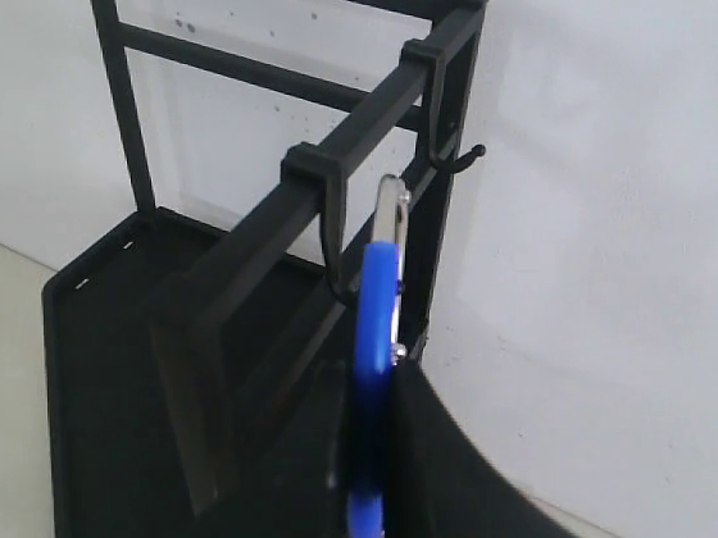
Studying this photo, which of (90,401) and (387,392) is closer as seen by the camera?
(387,392)

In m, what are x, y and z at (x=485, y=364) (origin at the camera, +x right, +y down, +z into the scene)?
(0.091, 0.068, 0.457)

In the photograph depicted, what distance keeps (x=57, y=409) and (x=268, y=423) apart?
222 millimetres

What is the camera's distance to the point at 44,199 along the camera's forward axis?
2.035ft

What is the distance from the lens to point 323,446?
0.281 feet

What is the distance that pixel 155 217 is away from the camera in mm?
488

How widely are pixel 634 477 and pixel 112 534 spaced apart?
1.114ft

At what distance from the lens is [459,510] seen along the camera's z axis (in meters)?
0.071

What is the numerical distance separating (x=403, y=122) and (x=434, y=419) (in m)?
0.245

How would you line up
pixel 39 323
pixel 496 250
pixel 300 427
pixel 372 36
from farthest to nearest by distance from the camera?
pixel 39 323
pixel 496 250
pixel 372 36
pixel 300 427

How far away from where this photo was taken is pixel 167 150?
485 millimetres

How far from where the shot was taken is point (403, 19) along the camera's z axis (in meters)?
0.330

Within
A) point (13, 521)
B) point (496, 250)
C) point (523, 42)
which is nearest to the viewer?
point (523, 42)

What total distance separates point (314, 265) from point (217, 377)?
0.990 ft

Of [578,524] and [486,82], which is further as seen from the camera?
[578,524]

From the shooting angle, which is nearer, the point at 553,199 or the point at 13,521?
the point at 553,199

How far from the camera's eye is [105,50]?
399 mm

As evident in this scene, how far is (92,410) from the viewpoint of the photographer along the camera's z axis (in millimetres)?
363

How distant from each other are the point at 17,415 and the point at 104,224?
180 mm

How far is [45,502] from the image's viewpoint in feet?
1.660

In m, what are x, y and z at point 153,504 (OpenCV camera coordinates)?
(-0.101, 0.115, 0.322)

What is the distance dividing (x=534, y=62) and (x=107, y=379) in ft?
0.970

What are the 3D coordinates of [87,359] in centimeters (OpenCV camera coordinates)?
(-16.3, 5.4, 39.0)
